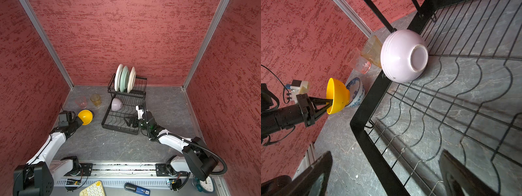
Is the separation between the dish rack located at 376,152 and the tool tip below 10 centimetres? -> no
